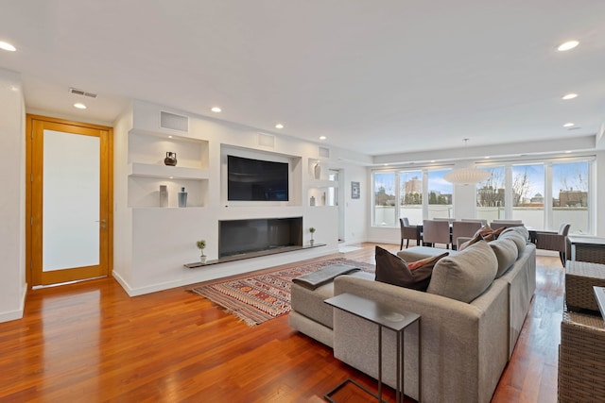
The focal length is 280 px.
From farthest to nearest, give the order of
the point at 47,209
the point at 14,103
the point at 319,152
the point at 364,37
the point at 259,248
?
the point at 319,152 > the point at 259,248 > the point at 47,209 > the point at 14,103 > the point at 364,37

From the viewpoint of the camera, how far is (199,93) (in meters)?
3.51

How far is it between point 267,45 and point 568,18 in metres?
2.28

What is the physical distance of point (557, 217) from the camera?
255 inches

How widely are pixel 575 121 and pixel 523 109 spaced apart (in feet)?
4.83

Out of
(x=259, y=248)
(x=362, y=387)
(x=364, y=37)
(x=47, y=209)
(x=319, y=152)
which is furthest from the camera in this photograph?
(x=319, y=152)

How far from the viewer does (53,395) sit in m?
1.81

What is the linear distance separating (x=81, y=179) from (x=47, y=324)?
2.34 m

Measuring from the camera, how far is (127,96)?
142 inches

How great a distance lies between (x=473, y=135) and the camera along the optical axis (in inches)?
224

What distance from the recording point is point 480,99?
3703mm

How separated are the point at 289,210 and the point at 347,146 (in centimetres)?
254

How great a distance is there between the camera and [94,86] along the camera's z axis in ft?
10.8

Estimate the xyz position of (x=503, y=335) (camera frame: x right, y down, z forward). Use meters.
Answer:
(1.41, 0.94, 1.97)

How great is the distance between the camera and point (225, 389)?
187 cm

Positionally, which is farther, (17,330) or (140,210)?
(140,210)

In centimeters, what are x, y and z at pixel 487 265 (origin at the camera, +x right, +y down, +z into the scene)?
(124, 43, 188)

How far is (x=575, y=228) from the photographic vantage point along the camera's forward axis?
6.29m

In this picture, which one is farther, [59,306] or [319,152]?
[319,152]

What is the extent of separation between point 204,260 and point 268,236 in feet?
5.10

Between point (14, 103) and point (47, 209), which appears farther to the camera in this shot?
point (47, 209)

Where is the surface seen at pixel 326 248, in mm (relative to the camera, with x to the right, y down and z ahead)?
(550, 1079, 6406)

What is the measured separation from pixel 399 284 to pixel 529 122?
15.3 ft
